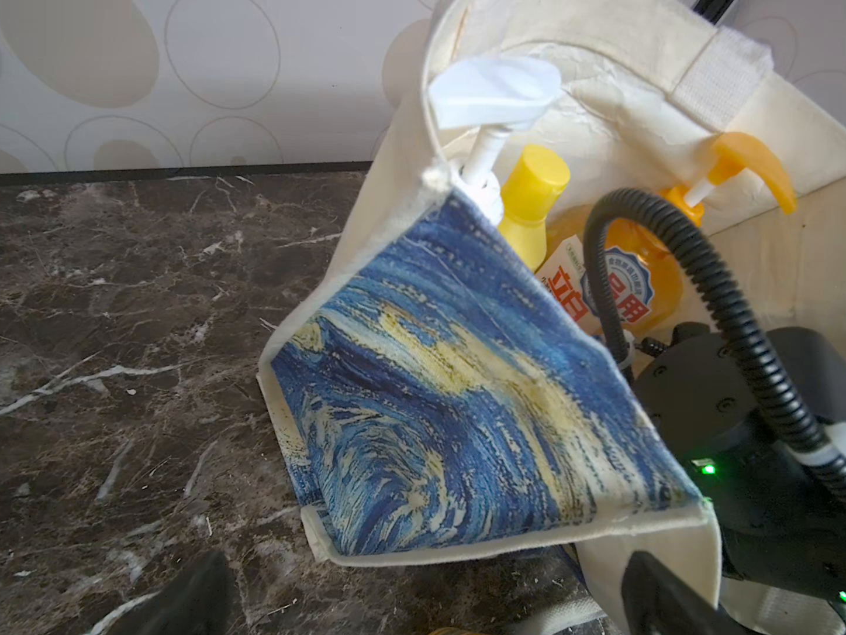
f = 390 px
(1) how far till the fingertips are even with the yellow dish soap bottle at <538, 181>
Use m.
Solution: 0.139 m
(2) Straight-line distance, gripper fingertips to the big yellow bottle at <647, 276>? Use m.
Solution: 0.231 m
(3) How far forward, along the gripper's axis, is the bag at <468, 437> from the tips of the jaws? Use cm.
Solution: 6.8 cm
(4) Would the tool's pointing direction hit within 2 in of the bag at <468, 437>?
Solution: yes
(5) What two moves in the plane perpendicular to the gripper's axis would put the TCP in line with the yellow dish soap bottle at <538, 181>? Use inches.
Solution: 2.1 in right / 2.8 in up
